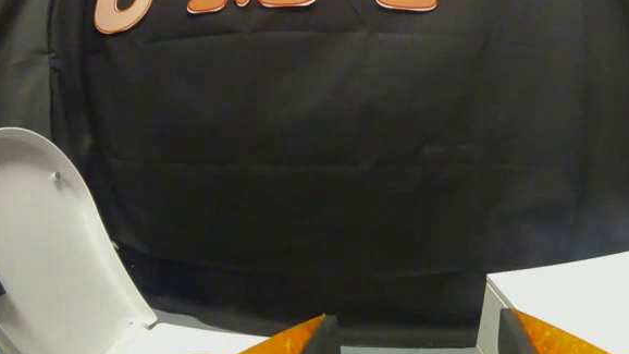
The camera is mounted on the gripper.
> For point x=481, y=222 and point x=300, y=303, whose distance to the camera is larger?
Point x=300, y=303.
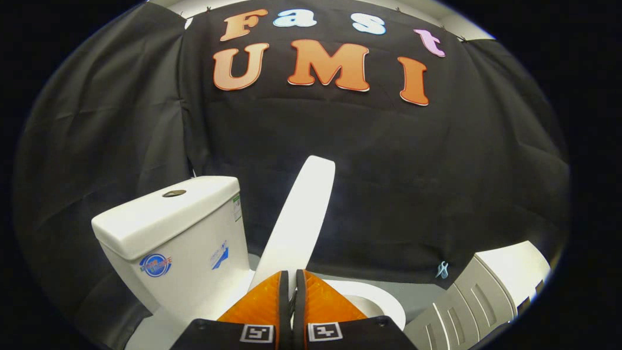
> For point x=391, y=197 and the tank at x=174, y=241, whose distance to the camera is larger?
Point x=391, y=197.
